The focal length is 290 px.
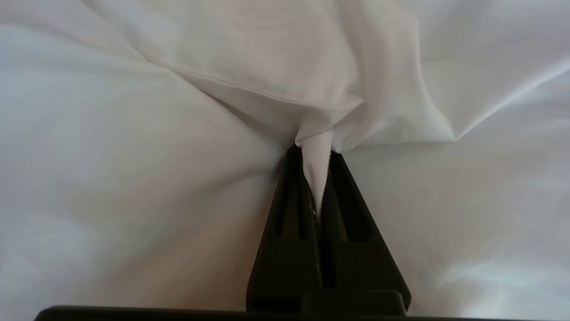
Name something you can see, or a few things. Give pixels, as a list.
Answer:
- duvet (178, 133)

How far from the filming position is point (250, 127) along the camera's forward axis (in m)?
0.128

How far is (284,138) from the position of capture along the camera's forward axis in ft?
0.429
